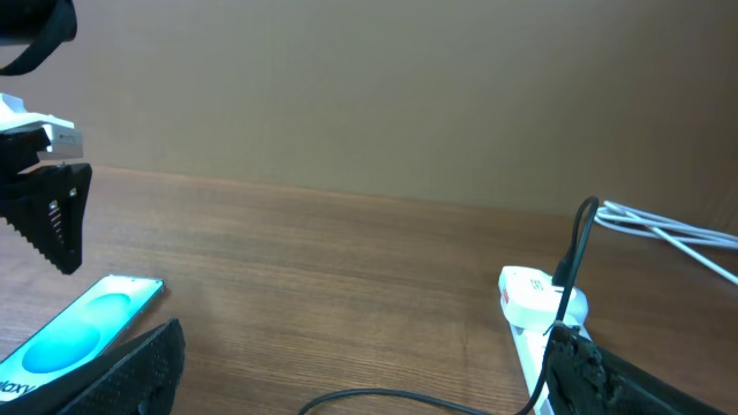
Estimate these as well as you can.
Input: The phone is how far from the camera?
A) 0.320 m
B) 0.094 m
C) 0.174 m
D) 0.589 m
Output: A
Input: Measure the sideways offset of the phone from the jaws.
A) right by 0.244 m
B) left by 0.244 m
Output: B
